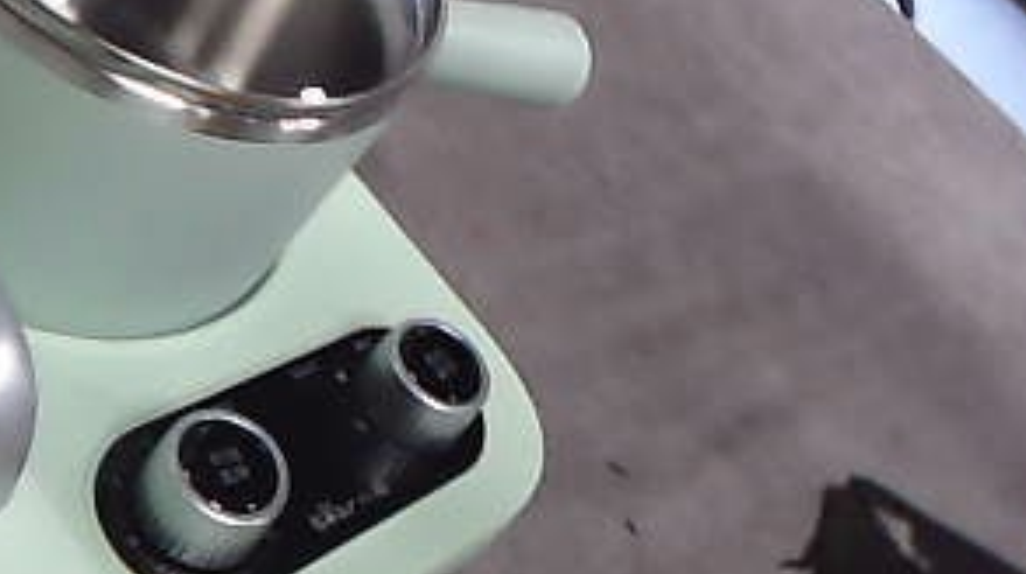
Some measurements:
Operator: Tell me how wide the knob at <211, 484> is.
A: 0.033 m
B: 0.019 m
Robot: A
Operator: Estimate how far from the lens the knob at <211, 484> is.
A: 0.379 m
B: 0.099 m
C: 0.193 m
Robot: A
